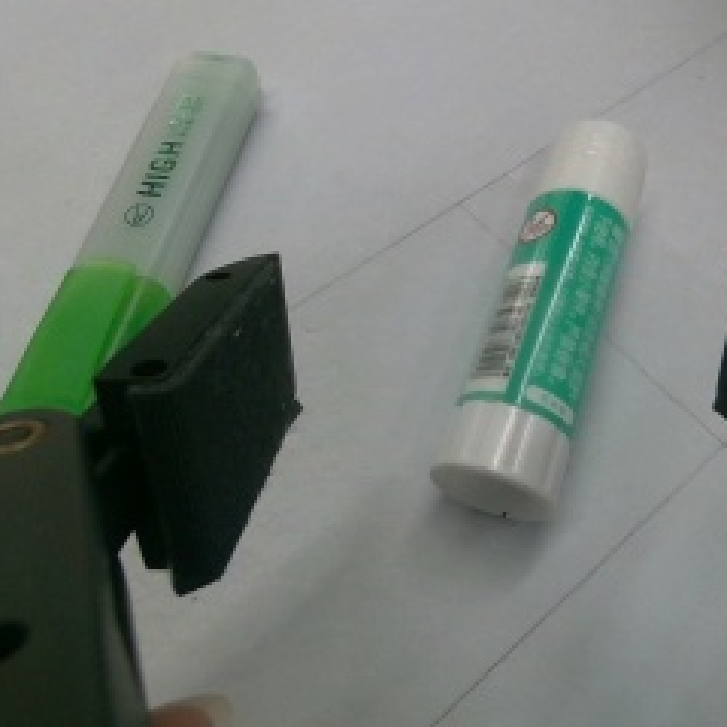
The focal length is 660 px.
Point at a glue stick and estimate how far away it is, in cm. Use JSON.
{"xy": [504, 455], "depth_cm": 11.9}
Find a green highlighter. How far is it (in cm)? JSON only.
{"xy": [122, 283], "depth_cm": 14.8}
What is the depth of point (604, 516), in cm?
13.8
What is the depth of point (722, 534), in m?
0.137
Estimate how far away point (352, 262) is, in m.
0.169
